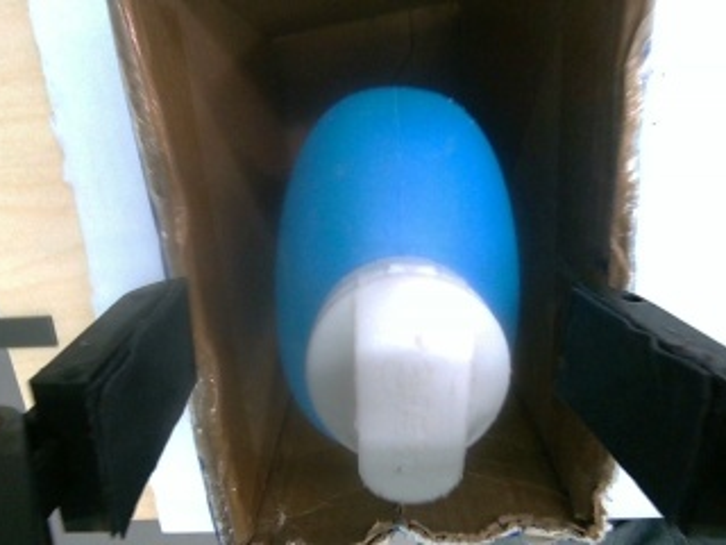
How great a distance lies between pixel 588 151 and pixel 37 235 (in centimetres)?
31.0

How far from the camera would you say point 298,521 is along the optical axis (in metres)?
0.14

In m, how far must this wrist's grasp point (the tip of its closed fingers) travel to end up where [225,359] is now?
0.04

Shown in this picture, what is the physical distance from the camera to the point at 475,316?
66 millimetres

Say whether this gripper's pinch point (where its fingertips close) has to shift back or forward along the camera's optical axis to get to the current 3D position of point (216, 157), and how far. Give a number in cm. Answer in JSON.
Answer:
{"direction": "forward", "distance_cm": 2.0}

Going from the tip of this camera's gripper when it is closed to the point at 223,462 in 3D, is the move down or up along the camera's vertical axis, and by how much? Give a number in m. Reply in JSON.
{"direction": "down", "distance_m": 0.040}

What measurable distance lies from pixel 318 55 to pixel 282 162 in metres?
0.06

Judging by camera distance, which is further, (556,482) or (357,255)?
(556,482)

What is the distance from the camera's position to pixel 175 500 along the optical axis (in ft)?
1.04

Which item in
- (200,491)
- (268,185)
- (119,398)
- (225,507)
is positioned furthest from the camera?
(200,491)

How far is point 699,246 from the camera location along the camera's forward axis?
267 mm

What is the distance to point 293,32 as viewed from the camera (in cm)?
24.2

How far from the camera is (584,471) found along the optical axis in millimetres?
124

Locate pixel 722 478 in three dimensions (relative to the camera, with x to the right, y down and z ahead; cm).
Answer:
(4.5, 2.6, 6.5)

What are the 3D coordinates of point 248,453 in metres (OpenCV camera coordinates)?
(-0.033, 0.052, 0.139)

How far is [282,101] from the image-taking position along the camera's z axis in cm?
24.1

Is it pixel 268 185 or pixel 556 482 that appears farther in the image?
pixel 268 185

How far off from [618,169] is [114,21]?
10.2cm

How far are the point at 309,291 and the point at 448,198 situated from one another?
0.03 m

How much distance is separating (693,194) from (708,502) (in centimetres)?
24.0

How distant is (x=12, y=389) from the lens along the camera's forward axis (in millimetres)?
1060

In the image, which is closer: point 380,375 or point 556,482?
point 380,375

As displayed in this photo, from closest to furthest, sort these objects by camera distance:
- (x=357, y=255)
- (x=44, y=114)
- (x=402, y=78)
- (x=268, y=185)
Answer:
(x=357, y=255) < (x=268, y=185) < (x=402, y=78) < (x=44, y=114)

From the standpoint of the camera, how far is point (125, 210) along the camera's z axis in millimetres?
274

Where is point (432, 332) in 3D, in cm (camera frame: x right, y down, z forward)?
(1.0, 0.9, 7.2)

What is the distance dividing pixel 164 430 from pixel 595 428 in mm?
73

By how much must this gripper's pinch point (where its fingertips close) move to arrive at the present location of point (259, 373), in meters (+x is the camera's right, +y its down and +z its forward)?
(-0.034, 0.025, 0.041)
